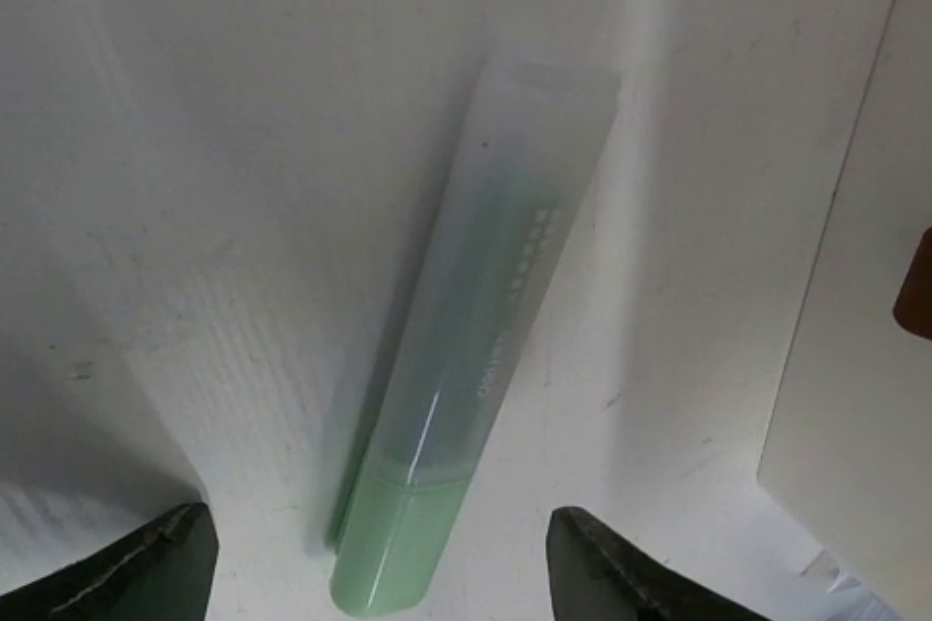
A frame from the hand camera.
Input: Tell me the sideways distance I'd have to cover to line up with the highlighter at (538, 119).
Output: right 2.7 centimetres
Input: In gripper-forward terms, how far away is the highlighter at (538, 119) from the tips?
Output: 3.4 centimetres
